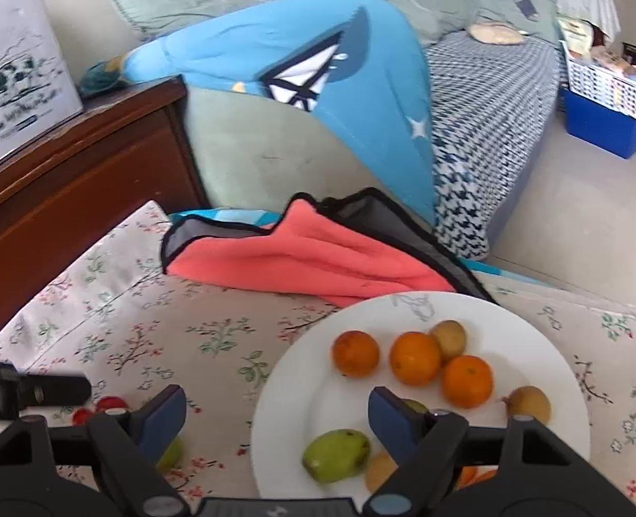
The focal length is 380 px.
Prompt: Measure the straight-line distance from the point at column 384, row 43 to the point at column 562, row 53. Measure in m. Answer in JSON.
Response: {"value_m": 1.523}

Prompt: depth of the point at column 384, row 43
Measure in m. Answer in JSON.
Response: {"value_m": 0.281}

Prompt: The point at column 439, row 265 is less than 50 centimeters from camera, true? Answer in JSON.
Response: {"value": true}

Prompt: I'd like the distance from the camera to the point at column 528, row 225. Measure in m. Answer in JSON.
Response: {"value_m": 0.897}

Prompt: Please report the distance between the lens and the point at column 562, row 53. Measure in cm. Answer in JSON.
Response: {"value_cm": 121.3}

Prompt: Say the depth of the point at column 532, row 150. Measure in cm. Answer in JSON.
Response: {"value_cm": 91.2}

